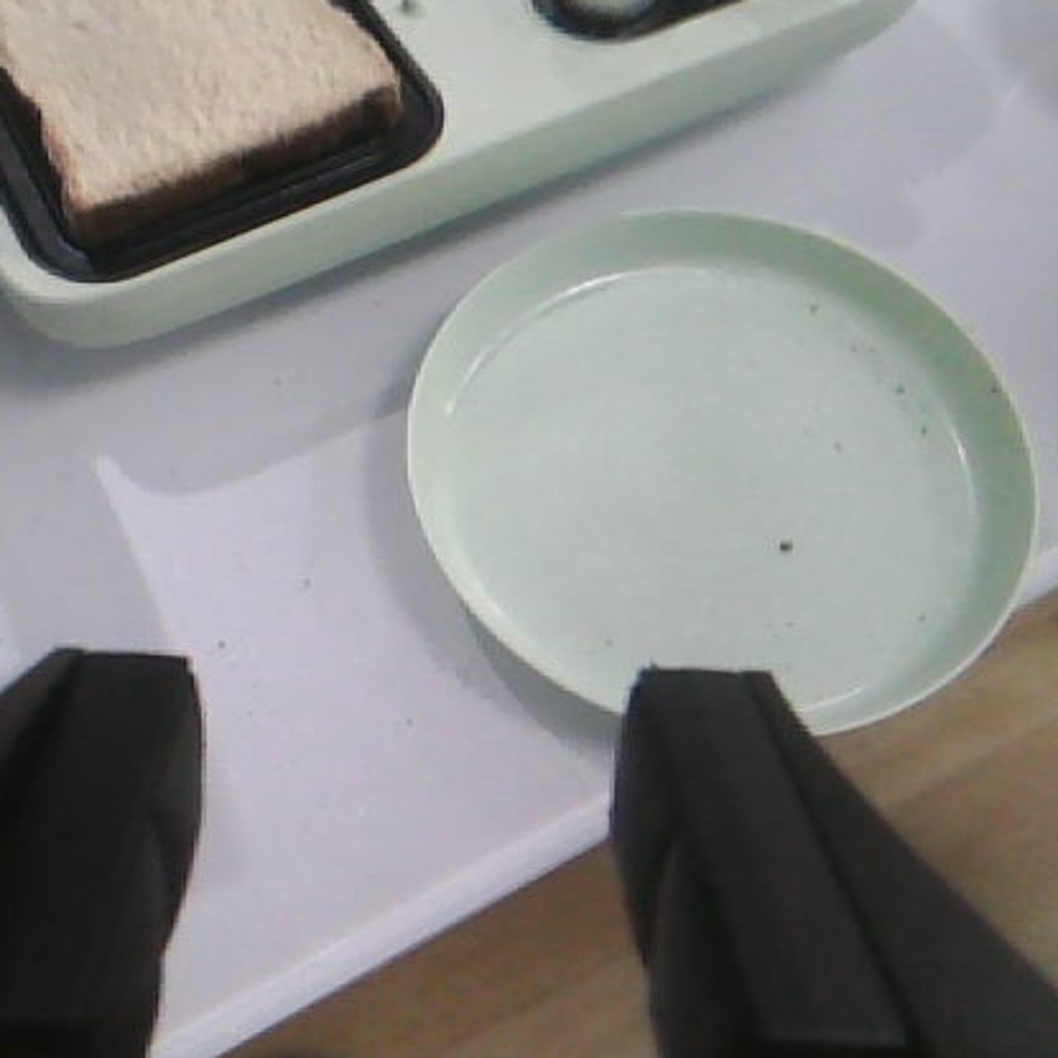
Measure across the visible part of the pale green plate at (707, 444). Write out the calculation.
Physical size ≈ 18.3 cm
Edge pixels: (408, 436), (1034, 499)
Apparent size = sqrt((1034 - 408)^2 + (499 - 436)^2) = 629 px
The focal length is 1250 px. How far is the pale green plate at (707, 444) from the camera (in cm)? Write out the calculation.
Depth = focal length * physical size / apparent size = 1250 * 18.3 / 629 = 36.4 cm
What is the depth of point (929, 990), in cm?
7.3
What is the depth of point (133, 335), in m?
0.38
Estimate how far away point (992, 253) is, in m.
0.43
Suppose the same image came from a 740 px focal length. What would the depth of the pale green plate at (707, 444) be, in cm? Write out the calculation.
Depth = focal length * physical size / apparent size = 740 * 18.3 / 629 = 21.5 cm
